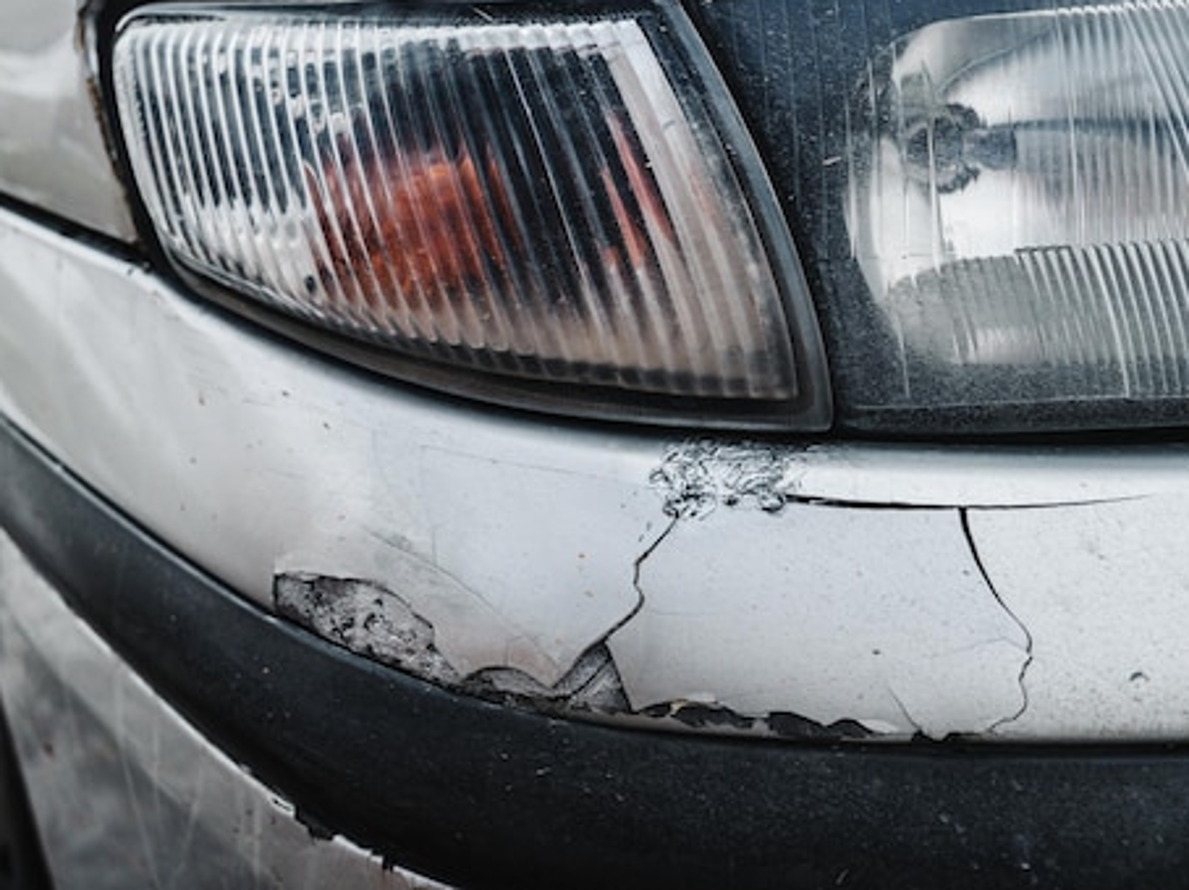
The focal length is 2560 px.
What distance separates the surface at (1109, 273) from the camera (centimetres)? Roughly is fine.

75 centimetres.

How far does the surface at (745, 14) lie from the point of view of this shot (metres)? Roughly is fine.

Looks like 0.76 metres.

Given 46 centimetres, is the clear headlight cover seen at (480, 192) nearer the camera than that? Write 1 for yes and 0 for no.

0

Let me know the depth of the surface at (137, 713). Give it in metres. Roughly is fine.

The depth is 0.85 metres.

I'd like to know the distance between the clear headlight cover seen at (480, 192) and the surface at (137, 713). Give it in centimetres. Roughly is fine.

Roughly 22 centimetres.

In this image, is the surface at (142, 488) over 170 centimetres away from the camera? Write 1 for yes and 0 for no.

0

